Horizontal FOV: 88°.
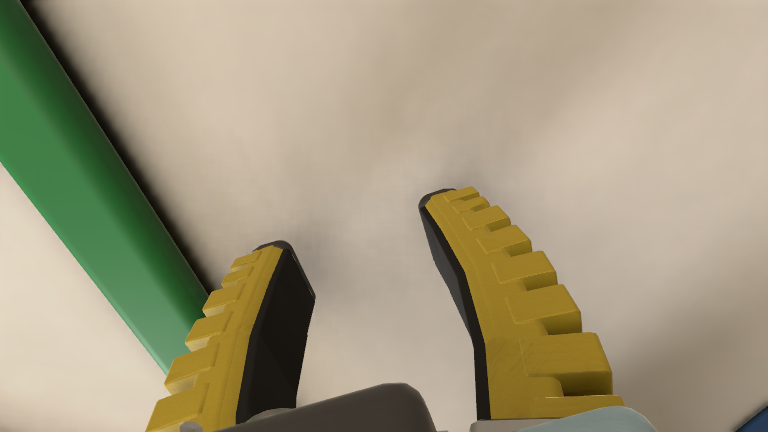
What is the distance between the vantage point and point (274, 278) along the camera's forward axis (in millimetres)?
122

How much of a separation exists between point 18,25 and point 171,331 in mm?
114

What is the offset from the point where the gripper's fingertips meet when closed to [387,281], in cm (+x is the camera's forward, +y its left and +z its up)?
(3.4, -0.8, -1.4)

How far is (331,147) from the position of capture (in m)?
0.15

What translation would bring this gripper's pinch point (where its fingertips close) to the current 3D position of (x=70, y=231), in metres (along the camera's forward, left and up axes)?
(-0.002, 0.104, 0.009)

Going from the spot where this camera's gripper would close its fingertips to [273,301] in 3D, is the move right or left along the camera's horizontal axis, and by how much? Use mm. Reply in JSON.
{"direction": "left", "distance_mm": 25}

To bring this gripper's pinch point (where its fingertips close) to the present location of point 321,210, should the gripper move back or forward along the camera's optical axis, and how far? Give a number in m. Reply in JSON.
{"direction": "forward", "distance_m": 0.019}

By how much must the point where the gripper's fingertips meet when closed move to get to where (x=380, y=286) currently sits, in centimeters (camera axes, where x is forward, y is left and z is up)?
(3.5, -0.5, -1.7)

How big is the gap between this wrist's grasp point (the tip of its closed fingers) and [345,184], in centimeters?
3.2

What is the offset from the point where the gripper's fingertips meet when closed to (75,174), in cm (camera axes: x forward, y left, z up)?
(-1.0, 9.6, 2.9)

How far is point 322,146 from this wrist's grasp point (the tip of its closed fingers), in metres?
0.04

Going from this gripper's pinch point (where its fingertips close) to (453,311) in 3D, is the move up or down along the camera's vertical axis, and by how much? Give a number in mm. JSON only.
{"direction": "down", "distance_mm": 30}

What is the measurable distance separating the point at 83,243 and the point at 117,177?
28mm

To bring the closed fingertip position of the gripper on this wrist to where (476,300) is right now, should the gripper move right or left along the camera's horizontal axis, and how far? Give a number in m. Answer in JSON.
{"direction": "right", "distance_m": 0.027}

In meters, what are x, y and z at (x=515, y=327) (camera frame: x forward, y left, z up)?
(0.076, -0.025, -0.021)

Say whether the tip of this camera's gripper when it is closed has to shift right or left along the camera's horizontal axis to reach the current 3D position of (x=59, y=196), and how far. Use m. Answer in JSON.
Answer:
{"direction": "left", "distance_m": 0.103}

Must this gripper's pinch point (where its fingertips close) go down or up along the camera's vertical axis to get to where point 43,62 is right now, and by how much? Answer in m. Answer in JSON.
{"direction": "up", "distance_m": 0.062}

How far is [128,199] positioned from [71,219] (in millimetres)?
20

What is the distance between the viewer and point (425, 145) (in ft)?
0.50

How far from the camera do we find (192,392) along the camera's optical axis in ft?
0.28
